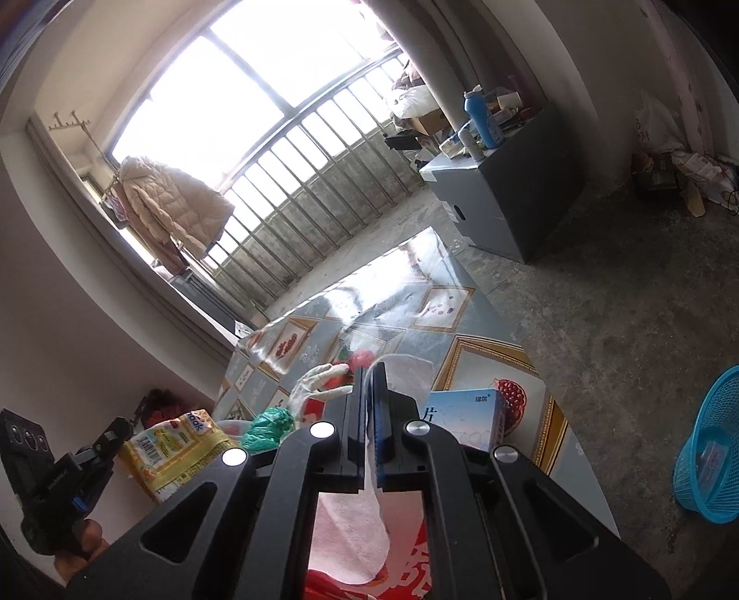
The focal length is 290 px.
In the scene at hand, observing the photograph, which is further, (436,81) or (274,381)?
(436,81)

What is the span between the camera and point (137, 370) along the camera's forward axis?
102.5 cm

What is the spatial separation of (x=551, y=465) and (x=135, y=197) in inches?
86.67

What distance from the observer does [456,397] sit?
201 mm

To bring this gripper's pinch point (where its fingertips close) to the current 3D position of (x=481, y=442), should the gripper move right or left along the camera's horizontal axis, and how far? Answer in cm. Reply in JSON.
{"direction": "right", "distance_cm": 7.6}

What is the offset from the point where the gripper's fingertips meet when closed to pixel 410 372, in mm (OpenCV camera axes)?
(46, 35, 165)

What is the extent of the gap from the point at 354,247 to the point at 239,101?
1.59 meters

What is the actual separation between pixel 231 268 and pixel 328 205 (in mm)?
1049

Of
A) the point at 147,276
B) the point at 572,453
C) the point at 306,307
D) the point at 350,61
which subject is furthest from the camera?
the point at 350,61

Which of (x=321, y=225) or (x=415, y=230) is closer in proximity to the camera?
(x=415, y=230)

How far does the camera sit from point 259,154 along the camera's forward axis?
1.86 metres

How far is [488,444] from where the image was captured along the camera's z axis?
160mm

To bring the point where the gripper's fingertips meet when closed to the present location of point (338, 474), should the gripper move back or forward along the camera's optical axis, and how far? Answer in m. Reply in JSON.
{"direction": "back", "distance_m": 0.063}

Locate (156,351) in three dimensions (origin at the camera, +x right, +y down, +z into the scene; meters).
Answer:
(-0.981, 0.216, 1.056)

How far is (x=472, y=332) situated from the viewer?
0.28 meters

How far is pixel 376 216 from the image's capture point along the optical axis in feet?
7.49

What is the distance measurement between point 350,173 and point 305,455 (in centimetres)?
227.3

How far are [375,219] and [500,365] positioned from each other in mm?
2193

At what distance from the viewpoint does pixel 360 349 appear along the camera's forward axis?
380 mm

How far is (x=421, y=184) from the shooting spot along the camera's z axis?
2128 mm

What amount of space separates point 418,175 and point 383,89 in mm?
760

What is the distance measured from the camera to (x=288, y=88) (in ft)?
5.69

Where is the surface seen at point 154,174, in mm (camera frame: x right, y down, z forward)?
(-1514, -940, 1460)

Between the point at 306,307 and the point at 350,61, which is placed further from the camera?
the point at 350,61

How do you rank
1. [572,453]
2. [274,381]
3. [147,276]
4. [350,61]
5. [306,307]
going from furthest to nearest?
[350,61], [147,276], [306,307], [274,381], [572,453]

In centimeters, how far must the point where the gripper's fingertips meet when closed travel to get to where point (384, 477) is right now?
6.4

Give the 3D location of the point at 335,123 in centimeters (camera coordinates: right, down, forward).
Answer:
(-23.1, -137.7, 182.7)
